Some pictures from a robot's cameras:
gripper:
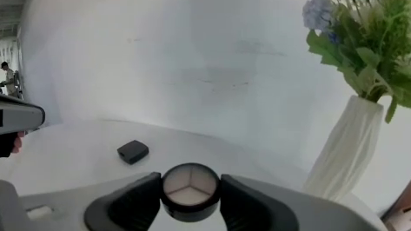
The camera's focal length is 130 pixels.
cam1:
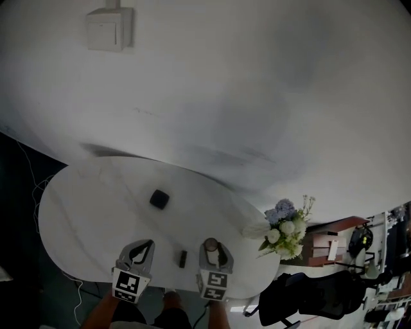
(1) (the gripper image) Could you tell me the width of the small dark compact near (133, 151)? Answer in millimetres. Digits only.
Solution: 71
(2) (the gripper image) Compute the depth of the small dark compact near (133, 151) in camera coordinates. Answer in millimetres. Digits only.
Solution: 313
